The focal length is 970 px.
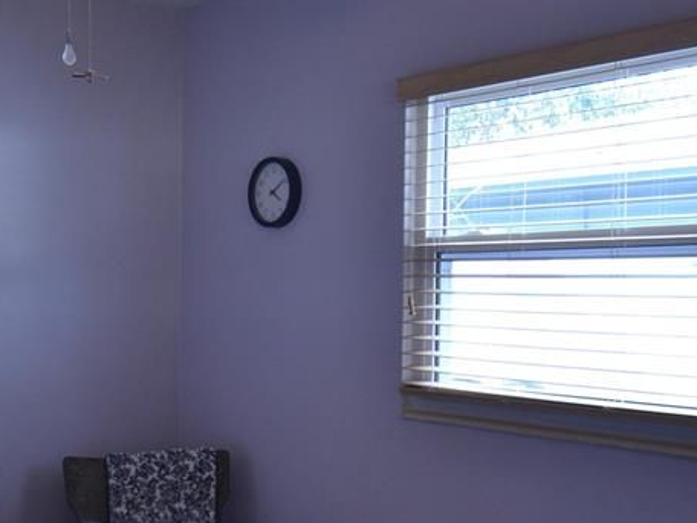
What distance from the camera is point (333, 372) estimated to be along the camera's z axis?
10.7ft

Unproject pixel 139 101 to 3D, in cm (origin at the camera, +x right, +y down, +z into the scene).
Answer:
(-82, -62, 377)

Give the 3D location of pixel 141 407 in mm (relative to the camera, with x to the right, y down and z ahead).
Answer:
(-819, 578, 3746)

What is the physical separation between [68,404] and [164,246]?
745 mm

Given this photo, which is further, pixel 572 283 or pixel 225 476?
pixel 225 476

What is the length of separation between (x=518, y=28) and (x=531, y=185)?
429 mm

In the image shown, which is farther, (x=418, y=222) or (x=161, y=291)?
(x=161, y=291)

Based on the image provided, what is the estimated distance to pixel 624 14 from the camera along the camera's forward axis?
2585mm

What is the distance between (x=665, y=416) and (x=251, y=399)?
5.20ft

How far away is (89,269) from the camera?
360cm

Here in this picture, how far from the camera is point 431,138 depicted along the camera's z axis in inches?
119

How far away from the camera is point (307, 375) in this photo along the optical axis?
334 centimetres

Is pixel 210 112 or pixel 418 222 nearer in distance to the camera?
pixel 418 222

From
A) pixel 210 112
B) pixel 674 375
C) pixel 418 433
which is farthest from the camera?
pixel 210 112

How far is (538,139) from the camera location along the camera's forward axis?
2.76 meters

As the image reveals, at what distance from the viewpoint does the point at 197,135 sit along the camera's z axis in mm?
3831

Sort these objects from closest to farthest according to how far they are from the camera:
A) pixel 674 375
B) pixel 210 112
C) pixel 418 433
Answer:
pixel 674 375
pixel 418 433
pixel 210 112

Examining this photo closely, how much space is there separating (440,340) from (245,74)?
131 centimetres

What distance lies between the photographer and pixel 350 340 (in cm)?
320

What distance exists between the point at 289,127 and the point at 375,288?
696 millimetres

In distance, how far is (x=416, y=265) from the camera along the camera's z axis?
3.01m

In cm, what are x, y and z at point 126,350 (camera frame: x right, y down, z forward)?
(-87, 35, 370)

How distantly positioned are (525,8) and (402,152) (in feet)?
1.78
